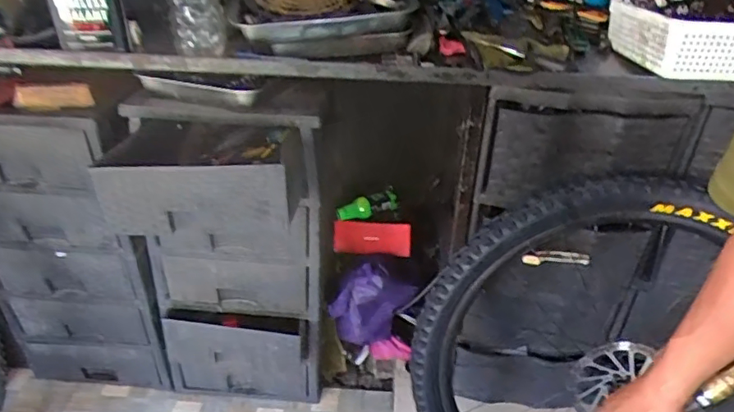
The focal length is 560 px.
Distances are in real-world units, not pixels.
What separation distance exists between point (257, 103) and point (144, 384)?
0.800m

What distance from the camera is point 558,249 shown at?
99.4 centimetres

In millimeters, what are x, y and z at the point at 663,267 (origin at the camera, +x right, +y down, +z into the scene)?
(551, 114, 1039)

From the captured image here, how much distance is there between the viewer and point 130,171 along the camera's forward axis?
85.7 centimetres

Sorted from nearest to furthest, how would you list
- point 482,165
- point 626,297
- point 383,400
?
point 482,165 < point 626,297 < point 383,400

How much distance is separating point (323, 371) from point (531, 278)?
0.599 metres

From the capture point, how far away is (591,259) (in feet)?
3.302

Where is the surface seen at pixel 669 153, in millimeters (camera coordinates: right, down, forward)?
(508, -89, 938)

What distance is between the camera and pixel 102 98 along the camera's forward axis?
1.034 metres

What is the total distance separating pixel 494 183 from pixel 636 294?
401mm

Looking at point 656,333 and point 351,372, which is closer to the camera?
point 656,333

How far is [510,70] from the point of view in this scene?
2.859 feet

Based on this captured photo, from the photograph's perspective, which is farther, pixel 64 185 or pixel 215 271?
pixel 215 271

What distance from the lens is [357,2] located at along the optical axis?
0.970m

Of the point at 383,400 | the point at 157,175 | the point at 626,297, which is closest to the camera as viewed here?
the point at 157,175

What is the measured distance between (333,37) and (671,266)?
2.416 feet

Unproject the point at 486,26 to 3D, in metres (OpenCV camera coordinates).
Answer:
(0.221, -0.331, 1.033)

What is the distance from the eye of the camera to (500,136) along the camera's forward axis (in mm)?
941

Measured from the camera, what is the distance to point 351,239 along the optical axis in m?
1.417

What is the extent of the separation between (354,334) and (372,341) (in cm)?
5.2

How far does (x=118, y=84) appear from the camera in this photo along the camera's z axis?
1005mm

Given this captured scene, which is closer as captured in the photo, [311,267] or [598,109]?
[598,109]

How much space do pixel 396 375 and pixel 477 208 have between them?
22.33 inches
